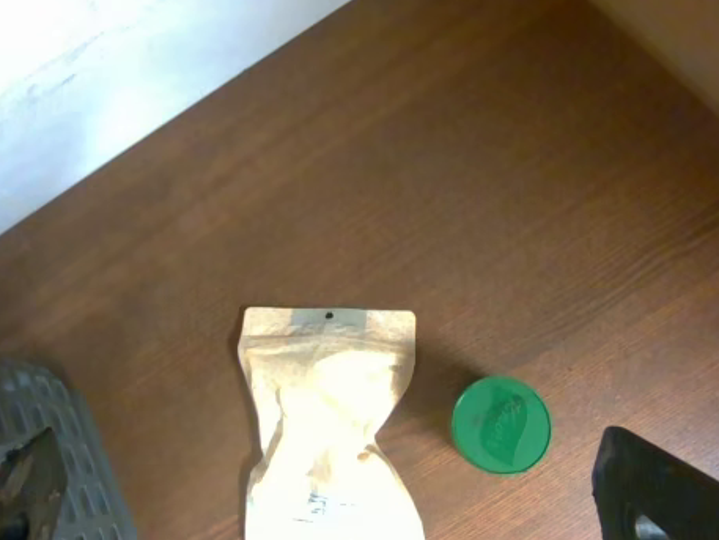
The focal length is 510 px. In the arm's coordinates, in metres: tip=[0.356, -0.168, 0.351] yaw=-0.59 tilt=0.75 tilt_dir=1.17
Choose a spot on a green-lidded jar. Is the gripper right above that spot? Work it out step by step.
Green-lidded jar: pixel (501, 424)
Spot straight below the gripper: (409, 433)
Offset right in the image: about 0.066 m
Offset up in the image: about 0.007 m
Image right, in the arm's axes = (cos(yaw), sin(yaw)) = (cos(-0.59), sin(-0.59)) = (0.831, -0.556)
Image up, in the arm's axes = (-sin(yaw), cos(yaw)) = (0.556, 0.831)
Move = offset right * image right + offset up * image up = 0.066 * (0.831, -0.556) + 0.007 * (0.556, 0.831) = (0.059, -0.031) m
Goal = tip + move = (0.356, -0.168) + (0.059, -0.031) = (0.415, -0.199) m
Distance to move = sqrt(0.059^2 + (-0.031)^2) = 0.067 m
Lined up (within 0.02 m)? 0.067 >= 0.02, so no
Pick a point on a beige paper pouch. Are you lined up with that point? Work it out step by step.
Beige paper pouch: pixel (326, 356)
Spot straight below the gripper: (409, 433)
Offset right in the image: about -0.066 m
Offset up in the image: about 0.062 m
Image right, in the arm's axes = (cos(yaw), sin(yaw)) = (cos(-0.59), sin(-0.59)) = (0.831, -0.556)
Image up, in the arm's axes = (-sin(yaw), cos(yaw)) = (0.556, 0.831)
Move = offset right * image right + offset up * image up = -0.066 * (0.831, -0.556) + 0.062 * (0.556, 0.831) = (-0.020, 0.088) m
Goal = tip + move = (0.356, -0.168) + (-0.020, 0.088) = (0.336, -0.080) m
Distance to move = sqrt((-0.020)^2 + 0.088^2) = 0.090 m
Lined up (within 0.02 m)? 0.090 >= 0.02, so no
